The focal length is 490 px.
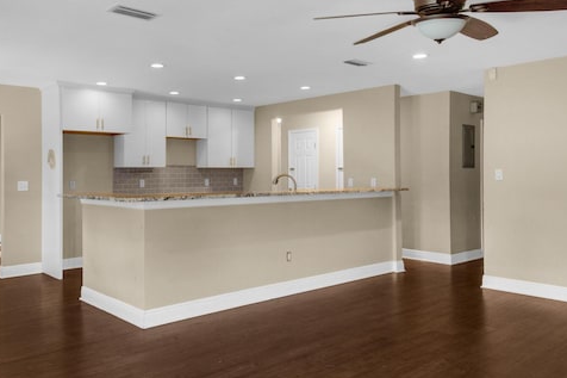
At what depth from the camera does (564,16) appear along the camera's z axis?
3.63 meters

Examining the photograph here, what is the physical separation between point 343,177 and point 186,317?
3.47 metres

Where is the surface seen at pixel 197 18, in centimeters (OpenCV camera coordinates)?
(-63, -123, 350)

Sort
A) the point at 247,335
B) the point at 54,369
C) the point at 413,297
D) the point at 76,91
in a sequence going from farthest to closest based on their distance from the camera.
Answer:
the point at 76,91
the point at 413,297
the point at 247,335
the point at 54,369

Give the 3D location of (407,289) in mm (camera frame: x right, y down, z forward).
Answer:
(1343, 1082, 5418)

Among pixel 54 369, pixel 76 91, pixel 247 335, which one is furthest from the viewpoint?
pixel 76 91

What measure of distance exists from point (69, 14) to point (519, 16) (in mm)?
3217

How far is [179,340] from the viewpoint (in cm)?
370

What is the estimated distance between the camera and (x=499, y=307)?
477cm

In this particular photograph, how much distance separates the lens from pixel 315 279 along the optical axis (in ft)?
17.8

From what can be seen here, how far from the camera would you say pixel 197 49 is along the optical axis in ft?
14.4

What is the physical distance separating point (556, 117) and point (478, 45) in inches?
50.5

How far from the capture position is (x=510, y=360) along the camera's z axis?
11.2ft

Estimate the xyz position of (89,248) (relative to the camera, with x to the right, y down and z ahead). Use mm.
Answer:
(-1920, 590, 4785)

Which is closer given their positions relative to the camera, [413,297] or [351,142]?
[413,297]

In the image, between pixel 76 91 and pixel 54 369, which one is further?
pixel 76 91

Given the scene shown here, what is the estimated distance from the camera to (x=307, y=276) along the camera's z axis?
17.6 ft

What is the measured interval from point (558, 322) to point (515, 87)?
2421 mm

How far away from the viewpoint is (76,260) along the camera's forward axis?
6520 mm

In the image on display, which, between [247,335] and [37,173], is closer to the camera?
[247,335]

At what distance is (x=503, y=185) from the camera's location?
544cm

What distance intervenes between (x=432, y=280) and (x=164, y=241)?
328 centimetres

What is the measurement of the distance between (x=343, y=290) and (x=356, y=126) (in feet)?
7.83
